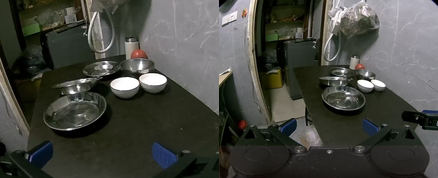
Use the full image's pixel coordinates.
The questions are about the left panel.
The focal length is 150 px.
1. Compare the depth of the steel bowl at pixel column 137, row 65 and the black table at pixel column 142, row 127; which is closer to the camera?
The black table, I think.
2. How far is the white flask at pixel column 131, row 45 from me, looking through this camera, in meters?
Approximately 0.716 meters.
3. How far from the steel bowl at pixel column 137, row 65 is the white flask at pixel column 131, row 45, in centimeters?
Straight line: 16.9 centimeters.
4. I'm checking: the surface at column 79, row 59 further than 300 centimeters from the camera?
nope
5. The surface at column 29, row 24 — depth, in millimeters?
Roughly 1847 millimeters from the viewpoint.
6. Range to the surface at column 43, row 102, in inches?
Its depth is about 19.4 inches.
